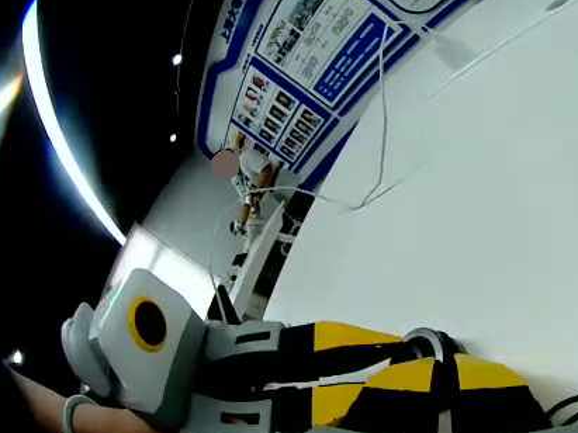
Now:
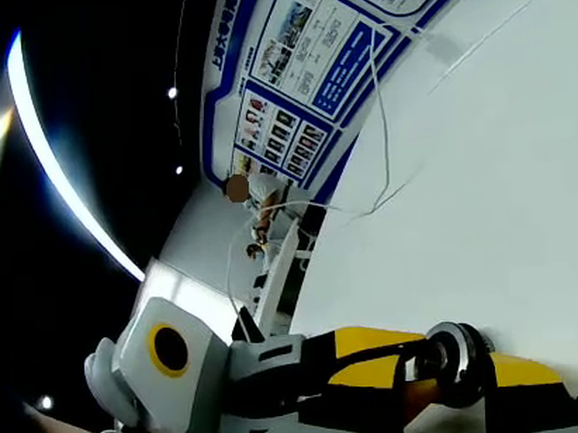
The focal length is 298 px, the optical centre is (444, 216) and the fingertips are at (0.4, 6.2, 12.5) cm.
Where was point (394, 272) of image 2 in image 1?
[378, 270]
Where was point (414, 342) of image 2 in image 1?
[391, 344]
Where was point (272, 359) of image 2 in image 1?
[249, 343]
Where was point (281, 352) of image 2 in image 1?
[259, 337]
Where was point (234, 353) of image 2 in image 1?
[211, 333]
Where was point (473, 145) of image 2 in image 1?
[471, 155]
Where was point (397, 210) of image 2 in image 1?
[386, 208]
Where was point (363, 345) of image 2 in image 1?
[342, 341]
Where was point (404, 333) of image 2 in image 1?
[382, 334]
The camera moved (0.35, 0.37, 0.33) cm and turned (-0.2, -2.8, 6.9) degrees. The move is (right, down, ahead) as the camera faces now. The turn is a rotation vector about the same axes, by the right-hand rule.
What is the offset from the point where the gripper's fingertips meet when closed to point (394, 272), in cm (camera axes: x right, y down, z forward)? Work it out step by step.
Match in image 1: (378, 270)
Lens distortion: small
Corrected for the turn = (378, 270) rotated by (0.2, 2.8, -6.9) degrees = (400, 275)
Shift in x = 400 - 394 = 6 px, too small to triangulate
Depth ≈ 25.6 cm
Right of the camera = (x - centre x) · depth / focal length = (394 - 444) · 25.6 / 298 = -4.3 cm
Down from the camera = (y - centre y) · depth / focal length = (272 - 216) · 25.6 / 298 = 4.8 cm
From the fingertips = (right, down, depth) - fingertips = (-4.3, 4.8, 25.6) - (0.4, 6.2, 12.5) = (-4.7, -1.4, 13.1) cm
Between the fingers? no
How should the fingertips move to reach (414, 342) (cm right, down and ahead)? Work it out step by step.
Match in image 1: (391, 344)
Lens distortion: small
Corrected for the turn = (391, 344) rotated by (0.2, 2.8, -6.9) degrees = (421, 347)
Shift in x = 421 - 414 = 7 px, too small to triangulate
Depth ≈ 13.3 cm
Right of the camera ≈ -1.4 cm
Down from the camera ≈ 6.0 cm
From the fingertips = (right, down, depth) - fingertips = (-1.4, 6.0, 13.3) - (0.4, 6.2, 12.5) = (-1.8, -0.2, 0.8) cm
Between the fingers? maybe
